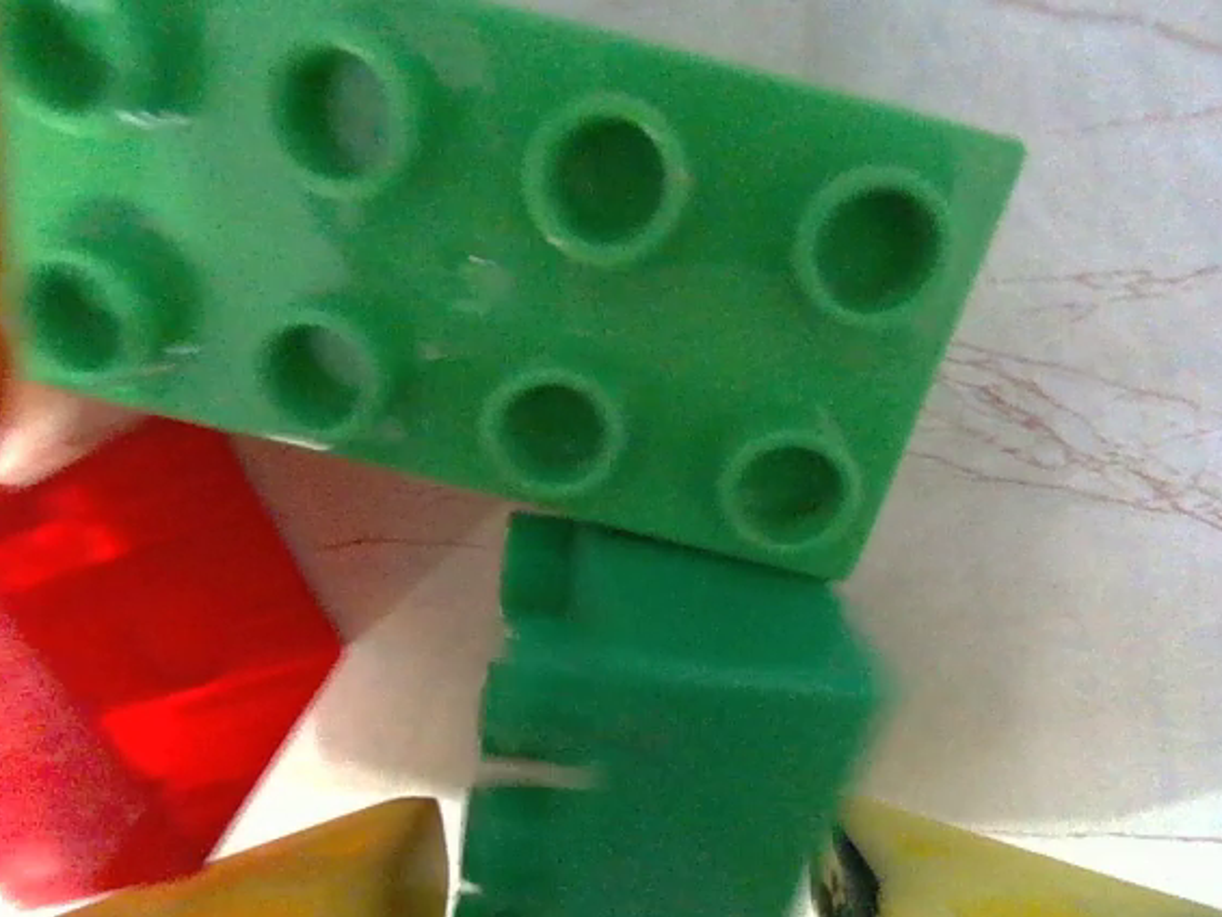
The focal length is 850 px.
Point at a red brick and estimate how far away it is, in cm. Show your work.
Location: (107, 649)
Edges: (52, 474), (184, 873)
Apparent size = √((184 − 52)² + (873 − 474)²) = 420 px
Actual size ≈ 3.4 cm
Distance = focal length × actual size ÷ apparent size = 850 × 3.4 ÷ 420 = 6.9 cm
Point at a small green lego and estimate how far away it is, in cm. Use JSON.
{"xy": [658, 779], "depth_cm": 5.6}
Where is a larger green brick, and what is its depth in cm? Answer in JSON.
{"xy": [520, 260], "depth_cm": 5.3}
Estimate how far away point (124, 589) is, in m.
0.069
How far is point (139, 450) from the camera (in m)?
0.073
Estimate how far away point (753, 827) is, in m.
0.058
